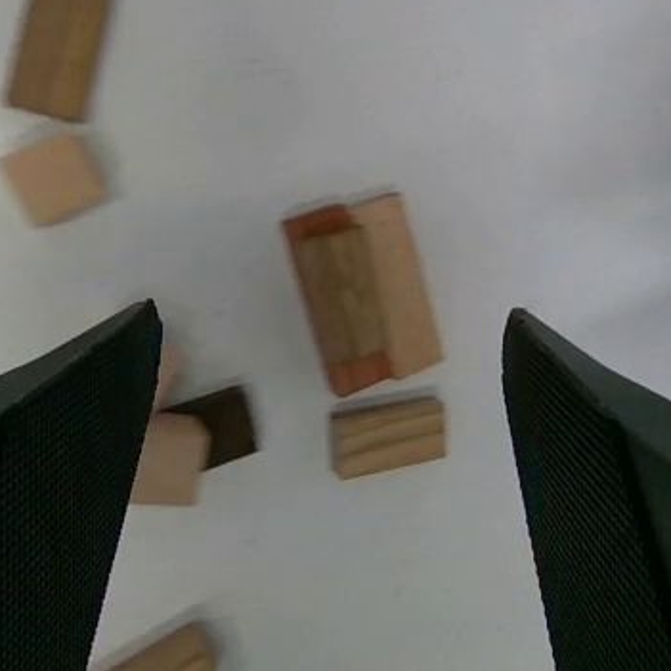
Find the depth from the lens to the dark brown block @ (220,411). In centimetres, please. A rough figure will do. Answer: 33 centimetres
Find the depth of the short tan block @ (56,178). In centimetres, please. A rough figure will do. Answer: 29 centimetres
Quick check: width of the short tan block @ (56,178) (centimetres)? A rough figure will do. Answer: 3 centimetres
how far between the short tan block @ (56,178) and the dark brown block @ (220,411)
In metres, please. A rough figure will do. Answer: 0.12 metres
